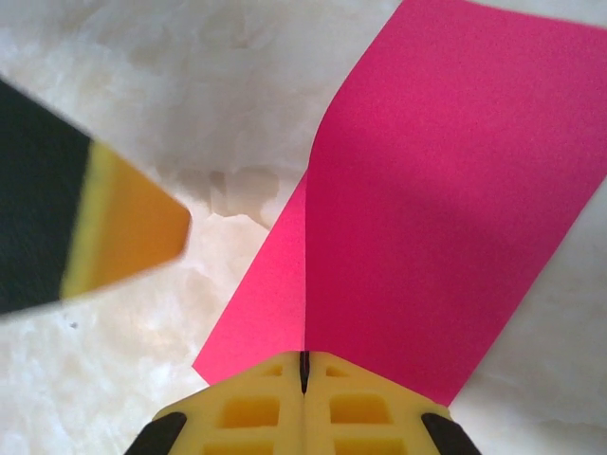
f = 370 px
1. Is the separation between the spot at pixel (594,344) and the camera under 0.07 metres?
no
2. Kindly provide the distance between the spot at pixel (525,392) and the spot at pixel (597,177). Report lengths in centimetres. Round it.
about 7 centimetres
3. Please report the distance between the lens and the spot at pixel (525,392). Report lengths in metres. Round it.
about 0.12 metres
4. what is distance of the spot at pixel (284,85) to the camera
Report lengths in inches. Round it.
about 7 inches
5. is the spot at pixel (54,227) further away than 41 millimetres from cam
yes
